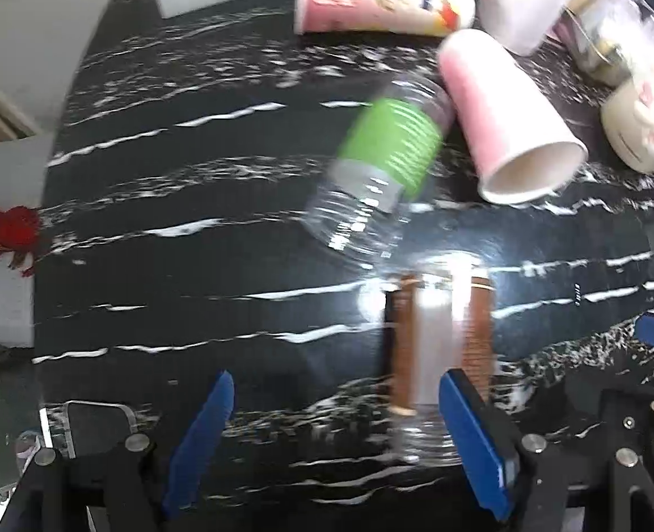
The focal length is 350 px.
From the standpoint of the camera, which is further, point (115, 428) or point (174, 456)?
point (115, 428)

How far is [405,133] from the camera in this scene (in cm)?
20.1

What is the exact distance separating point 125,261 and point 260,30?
259mm

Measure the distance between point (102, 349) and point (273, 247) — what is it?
0.520 feet

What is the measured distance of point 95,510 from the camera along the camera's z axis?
0.188m

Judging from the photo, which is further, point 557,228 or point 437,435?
point 557,228

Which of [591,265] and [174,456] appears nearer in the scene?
[174,456]

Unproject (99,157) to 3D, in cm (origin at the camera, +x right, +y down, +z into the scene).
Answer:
(-21.0, -10.1, 26.1)

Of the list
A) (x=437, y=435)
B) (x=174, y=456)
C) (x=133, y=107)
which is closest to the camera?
(x=174, y=456)

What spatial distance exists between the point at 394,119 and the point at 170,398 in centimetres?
24.2

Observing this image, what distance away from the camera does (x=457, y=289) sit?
181 mm

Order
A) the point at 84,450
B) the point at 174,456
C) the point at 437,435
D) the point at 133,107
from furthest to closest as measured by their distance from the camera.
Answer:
the point at 133,107 → the point at 84,450 → the point at 437,435 → the point at 174,456

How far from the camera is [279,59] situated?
11.23 inches

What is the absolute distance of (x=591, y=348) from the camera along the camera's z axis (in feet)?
0.756

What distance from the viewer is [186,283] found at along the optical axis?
23.8 cm

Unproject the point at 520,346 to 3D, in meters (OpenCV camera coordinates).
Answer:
(0.147, 0.061, 0.231)

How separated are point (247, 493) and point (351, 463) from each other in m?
0.078

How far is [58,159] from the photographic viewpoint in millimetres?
262

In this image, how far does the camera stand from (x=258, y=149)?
26.2 centimetres

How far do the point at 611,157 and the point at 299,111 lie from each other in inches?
13.16

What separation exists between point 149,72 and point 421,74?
27.0 centimetres

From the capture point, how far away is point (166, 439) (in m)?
0.076

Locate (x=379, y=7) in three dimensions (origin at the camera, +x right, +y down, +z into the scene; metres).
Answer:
(0.044, -0.229, 0.243)
